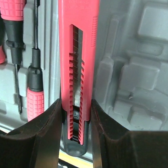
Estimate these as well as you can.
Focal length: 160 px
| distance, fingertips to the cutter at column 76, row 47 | 6 cm |
